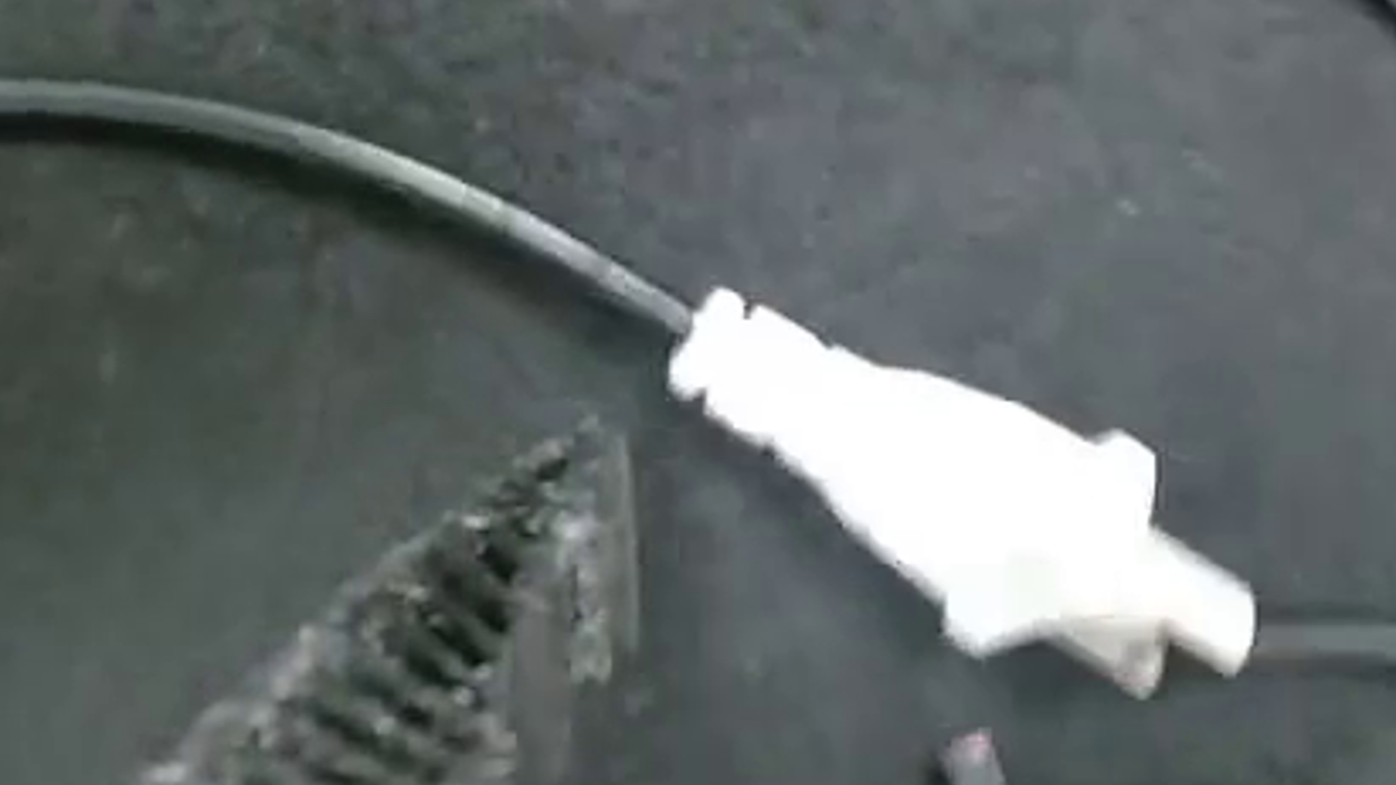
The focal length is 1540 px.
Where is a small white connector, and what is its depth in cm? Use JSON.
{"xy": [1010, 514], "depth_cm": 14.2}
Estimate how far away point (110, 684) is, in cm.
13.0
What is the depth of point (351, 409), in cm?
13.4
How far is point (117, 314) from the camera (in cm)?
12.8
